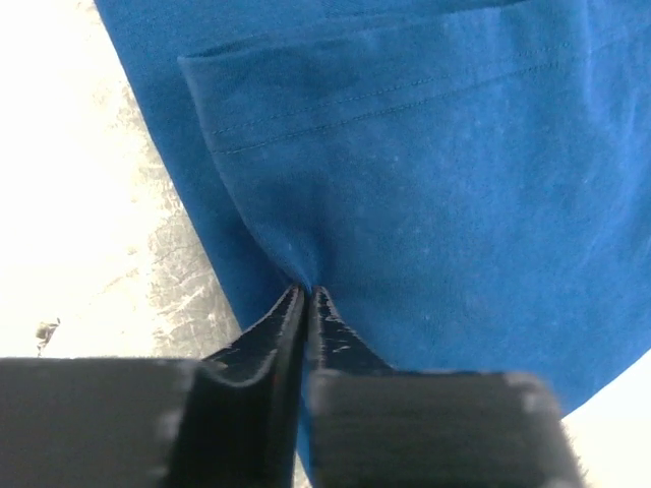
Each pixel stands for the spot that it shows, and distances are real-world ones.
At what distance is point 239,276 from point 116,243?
0.043 metres

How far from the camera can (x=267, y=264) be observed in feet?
0.494

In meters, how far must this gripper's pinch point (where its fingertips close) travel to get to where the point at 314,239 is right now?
0.021

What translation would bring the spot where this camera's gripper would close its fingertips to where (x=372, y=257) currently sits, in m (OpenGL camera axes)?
(0.025, 0.013, -0.009)

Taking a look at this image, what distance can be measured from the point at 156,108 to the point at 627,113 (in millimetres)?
211

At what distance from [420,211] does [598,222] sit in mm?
107

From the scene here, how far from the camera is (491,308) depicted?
18.7 cm

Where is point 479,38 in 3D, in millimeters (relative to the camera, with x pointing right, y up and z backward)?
(62, 83, -156)

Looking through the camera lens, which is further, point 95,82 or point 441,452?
point 95,82

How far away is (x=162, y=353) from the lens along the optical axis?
0.479 feet

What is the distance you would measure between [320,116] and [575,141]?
0.399 feet

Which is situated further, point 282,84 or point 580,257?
point 580,257

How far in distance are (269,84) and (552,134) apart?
0.419 ft

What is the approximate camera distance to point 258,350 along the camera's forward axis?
85 millimetres

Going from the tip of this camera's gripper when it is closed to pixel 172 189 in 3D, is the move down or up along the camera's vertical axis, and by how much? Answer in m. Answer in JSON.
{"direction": "up", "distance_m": 0.037}

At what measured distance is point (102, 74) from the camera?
12.2cm

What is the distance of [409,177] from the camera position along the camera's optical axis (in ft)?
0.517

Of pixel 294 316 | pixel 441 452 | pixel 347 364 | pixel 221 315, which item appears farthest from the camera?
pixel 221 315

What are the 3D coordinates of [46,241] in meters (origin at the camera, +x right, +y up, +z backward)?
(-0.088, 0.002, -0.125)

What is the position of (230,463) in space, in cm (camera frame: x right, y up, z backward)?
(-1.1, -2.7, -4.8)

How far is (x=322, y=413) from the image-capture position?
0.031 m

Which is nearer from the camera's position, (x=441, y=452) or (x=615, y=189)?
(x=441, y=452)

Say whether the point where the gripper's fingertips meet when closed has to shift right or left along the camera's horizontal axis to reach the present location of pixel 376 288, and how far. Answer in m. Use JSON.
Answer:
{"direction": "right", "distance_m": 0.027}

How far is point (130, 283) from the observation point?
0.450 feet

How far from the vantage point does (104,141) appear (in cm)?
12.6

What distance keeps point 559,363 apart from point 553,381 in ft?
0.034

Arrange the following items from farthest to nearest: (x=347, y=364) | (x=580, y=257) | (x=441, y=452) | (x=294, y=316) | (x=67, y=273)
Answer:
1. (x=580, y=257)
2. (x=67, y=273)
3. (x=294, y=316)
4. (x=347, y=364)
5. (x=441, y=452)
